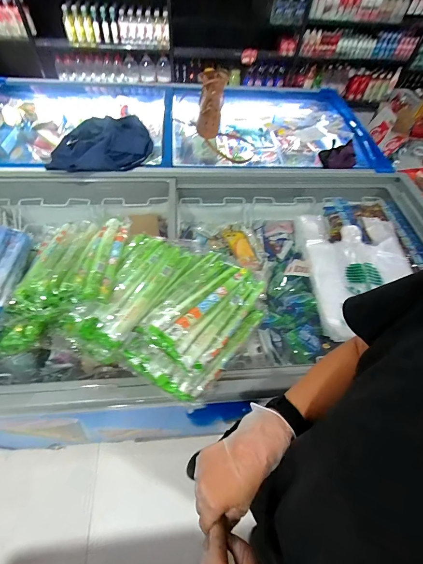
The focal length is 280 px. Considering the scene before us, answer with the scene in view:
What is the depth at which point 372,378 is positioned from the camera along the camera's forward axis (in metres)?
0.297

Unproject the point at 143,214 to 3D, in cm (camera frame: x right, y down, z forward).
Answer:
(-26.2, -26.2, 108.2)

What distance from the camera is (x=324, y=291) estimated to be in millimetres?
789

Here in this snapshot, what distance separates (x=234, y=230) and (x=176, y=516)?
112.8cm

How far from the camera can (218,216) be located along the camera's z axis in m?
1.125

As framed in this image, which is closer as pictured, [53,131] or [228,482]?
[228,482]

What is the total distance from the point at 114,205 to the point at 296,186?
0.699m

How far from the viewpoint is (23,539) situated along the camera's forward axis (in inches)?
40.68

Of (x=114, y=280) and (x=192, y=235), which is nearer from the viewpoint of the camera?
(x=114, y=280)

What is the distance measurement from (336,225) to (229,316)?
2.275 ft

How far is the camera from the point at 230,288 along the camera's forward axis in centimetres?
66.4

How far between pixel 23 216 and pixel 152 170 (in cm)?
50.2

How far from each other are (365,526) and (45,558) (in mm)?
1294

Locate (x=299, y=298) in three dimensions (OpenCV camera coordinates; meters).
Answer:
(0.257, 0.047, 0.822)

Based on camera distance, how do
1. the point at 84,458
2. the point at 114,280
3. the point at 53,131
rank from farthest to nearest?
1. the point at 53,131
2. the point at 84,458
3. the point at 114,280

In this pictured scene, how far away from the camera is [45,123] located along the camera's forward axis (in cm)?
140.5

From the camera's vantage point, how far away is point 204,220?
3.706ft

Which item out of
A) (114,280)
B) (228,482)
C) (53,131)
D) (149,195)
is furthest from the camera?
(53,131)

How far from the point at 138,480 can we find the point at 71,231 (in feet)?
3.343

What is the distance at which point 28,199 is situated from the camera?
1.002m

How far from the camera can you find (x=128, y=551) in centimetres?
104.0

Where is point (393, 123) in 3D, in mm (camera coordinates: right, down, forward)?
(1432, -1242, 2202)
